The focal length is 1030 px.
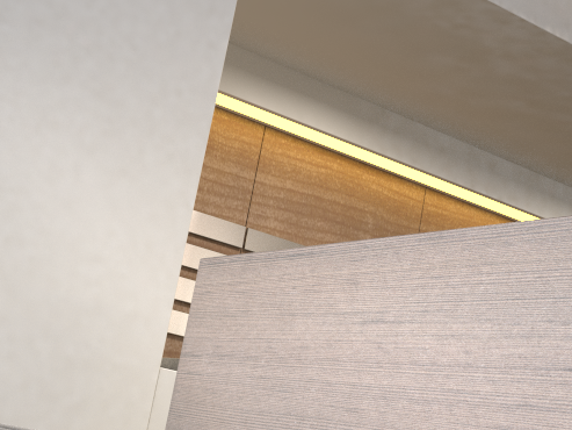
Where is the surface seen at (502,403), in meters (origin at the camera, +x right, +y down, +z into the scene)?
(0.27, 0.23, 1.26)

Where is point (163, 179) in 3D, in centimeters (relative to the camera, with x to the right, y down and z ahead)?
(-31, -9, 260)

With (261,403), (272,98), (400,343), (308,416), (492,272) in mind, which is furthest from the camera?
(272,98)

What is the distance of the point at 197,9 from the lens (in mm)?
2705

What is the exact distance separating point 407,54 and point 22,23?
1.77m

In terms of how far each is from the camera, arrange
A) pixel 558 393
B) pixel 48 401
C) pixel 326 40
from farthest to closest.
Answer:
pixel 326 40, pixel 48 401, pixel 558 393

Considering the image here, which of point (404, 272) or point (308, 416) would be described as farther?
point (308, 416)

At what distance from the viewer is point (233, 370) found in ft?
5.96

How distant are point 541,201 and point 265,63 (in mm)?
1623

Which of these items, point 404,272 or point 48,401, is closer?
point 404,272

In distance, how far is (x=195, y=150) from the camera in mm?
2662

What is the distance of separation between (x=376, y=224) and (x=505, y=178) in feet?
2.25

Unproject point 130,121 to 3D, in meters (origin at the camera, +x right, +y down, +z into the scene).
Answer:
(-0.39, -0.23, 2.57)

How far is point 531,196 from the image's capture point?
490 cm

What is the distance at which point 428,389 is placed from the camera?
1381mm

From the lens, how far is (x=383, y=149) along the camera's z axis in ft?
14.5

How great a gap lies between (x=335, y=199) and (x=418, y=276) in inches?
120

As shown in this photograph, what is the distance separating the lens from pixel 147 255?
2561 mm

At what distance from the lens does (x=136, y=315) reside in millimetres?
2527

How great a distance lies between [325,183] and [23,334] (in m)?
2.28

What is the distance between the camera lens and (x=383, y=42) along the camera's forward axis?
3.77m

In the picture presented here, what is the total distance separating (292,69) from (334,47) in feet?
1.11

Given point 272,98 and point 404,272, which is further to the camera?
point 272,98
